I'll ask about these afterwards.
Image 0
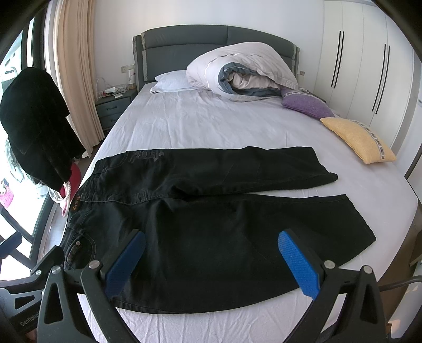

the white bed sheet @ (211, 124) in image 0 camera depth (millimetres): 663
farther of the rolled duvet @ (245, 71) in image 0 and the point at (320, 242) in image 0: rolled duvet @ (245, 71) in image 0
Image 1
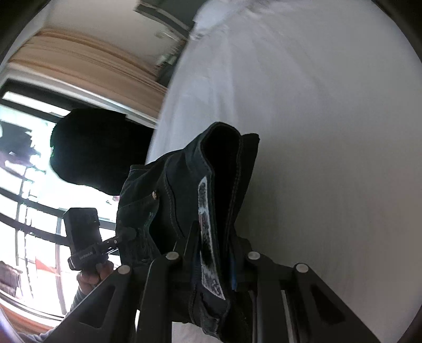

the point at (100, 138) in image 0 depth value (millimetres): 1587
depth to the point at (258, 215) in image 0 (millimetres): 322
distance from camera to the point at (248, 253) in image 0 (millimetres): 263
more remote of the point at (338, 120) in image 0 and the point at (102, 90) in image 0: point at (102, 90) in image 0
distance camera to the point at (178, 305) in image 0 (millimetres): 190
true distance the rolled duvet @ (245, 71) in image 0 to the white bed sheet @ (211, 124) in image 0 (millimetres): 521
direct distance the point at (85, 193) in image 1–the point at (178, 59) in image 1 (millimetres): 2258
